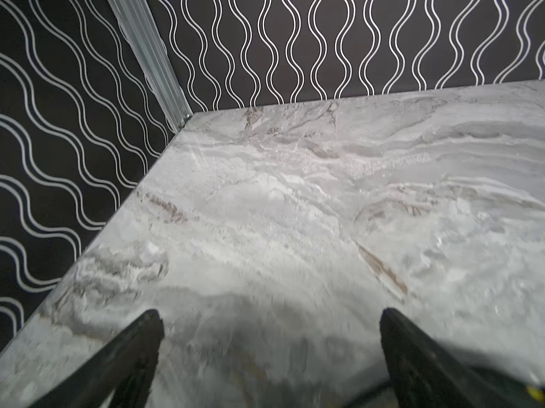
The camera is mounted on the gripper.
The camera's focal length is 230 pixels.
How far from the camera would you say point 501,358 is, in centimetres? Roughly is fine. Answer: 13 centimetres
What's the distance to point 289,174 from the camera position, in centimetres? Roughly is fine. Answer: 27 centimetres
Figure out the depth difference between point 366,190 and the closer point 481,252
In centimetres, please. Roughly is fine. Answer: 6 centimetres
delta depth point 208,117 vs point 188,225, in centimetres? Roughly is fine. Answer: 17 centimetres
